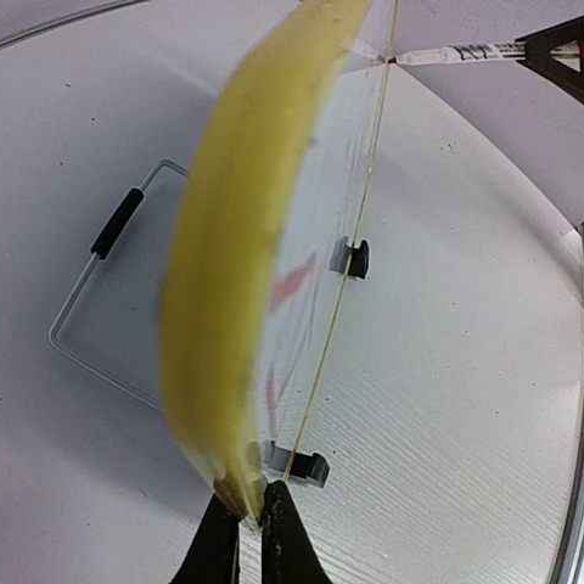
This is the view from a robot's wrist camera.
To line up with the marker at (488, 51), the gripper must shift right.
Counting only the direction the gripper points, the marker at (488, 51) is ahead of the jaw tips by 0.15 m.
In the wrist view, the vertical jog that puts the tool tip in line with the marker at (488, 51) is 0.13 m up.
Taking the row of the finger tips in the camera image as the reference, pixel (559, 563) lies below it.
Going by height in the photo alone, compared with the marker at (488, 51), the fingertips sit lower.
